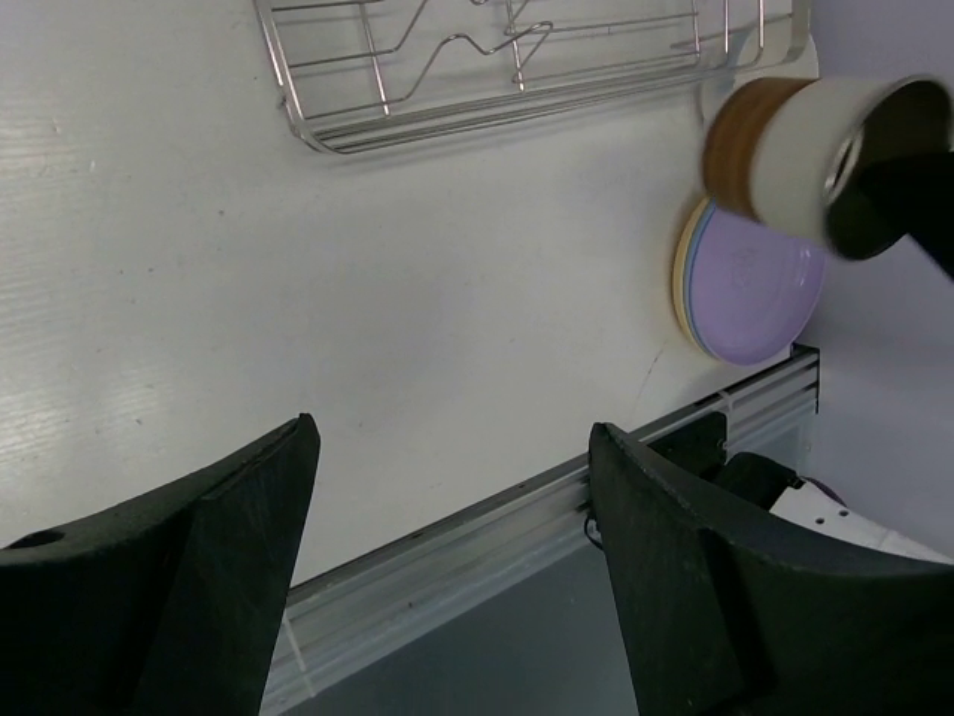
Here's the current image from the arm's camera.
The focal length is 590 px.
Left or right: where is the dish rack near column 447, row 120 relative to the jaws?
left

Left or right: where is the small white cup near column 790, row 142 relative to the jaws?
right

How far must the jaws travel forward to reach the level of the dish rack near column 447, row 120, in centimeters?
about 32.7 cm

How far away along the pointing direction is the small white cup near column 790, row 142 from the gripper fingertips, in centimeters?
about 15.3 cm

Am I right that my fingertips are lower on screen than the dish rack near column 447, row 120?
yes

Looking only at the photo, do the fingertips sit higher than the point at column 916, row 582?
yes

